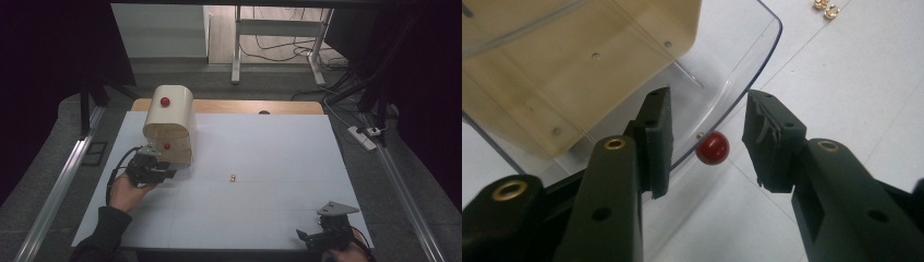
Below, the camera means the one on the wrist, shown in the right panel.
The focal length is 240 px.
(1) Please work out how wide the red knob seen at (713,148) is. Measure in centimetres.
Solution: 1.7 centimetres
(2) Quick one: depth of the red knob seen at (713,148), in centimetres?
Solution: 12.0 centimetres
